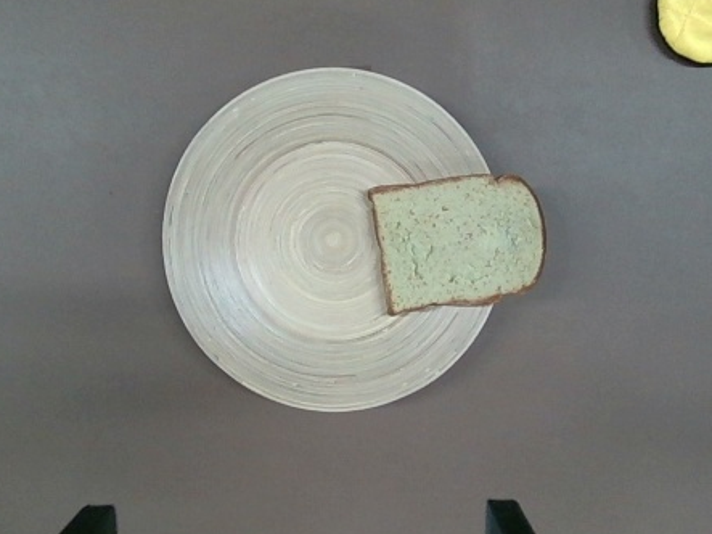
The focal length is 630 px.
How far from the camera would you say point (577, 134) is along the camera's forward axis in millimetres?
572

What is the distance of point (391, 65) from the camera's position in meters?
0.567

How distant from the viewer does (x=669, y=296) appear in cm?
58.5

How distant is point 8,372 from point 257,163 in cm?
32.1

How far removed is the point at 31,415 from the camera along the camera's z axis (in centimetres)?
60.1

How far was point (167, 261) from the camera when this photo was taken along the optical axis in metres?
0.549

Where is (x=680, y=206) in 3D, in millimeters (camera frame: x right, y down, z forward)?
(298, -55, 576)

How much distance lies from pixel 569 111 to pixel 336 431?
0.371 meters

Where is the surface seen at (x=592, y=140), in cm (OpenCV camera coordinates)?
(21.5, -11.5, 57.2)

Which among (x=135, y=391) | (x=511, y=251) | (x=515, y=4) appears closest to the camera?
(x=511, y=251)

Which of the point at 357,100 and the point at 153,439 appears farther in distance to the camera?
the point at 153,439

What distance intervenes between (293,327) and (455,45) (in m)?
0.295

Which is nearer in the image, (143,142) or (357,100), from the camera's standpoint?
(357,100)

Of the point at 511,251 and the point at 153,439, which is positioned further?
the point at 153,439

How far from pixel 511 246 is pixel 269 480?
325 mm

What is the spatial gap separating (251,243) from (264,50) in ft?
0.575

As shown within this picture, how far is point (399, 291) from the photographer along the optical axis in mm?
554

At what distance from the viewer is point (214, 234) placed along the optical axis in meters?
0.560

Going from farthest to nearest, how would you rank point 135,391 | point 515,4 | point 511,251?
point 135,391
point 515,4
point 511,251

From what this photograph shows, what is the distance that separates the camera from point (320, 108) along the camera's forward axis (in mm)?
543

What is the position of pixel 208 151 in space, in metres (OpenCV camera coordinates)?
(-0.129, -0.100, 0.542)

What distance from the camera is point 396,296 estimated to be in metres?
0.556

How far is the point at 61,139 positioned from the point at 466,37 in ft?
1.255
